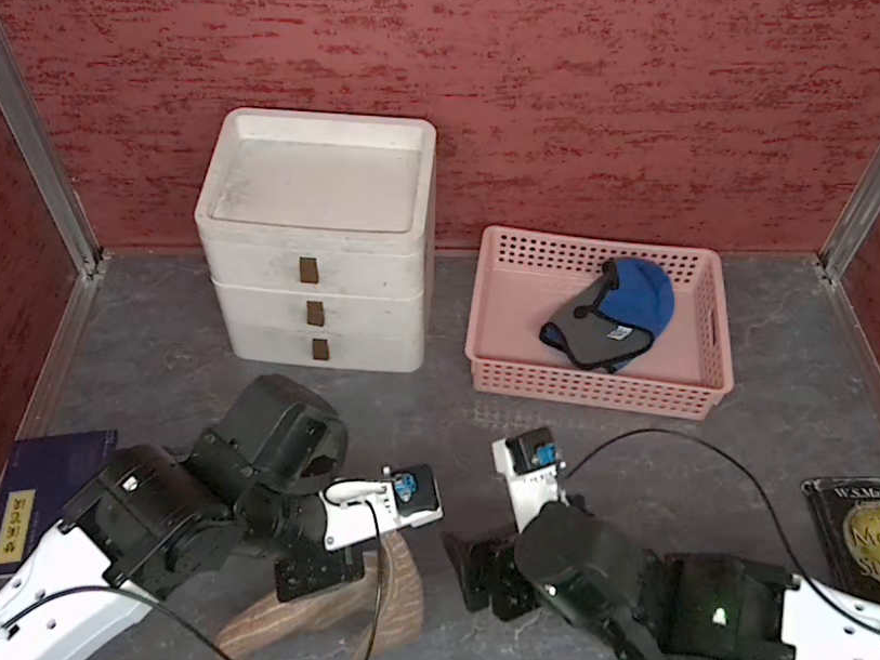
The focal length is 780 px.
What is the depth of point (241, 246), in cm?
93.0
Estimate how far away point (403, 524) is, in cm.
59.1
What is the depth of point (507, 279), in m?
1.20
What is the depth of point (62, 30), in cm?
98.1
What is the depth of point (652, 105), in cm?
106.1
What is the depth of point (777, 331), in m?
1.15
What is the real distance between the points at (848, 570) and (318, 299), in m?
0.70
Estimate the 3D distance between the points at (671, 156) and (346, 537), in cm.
77.8
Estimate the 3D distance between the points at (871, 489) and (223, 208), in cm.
86.5
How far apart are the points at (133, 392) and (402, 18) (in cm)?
60.3
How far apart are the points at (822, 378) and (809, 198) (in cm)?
28.5
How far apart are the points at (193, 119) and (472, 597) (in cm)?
75.2
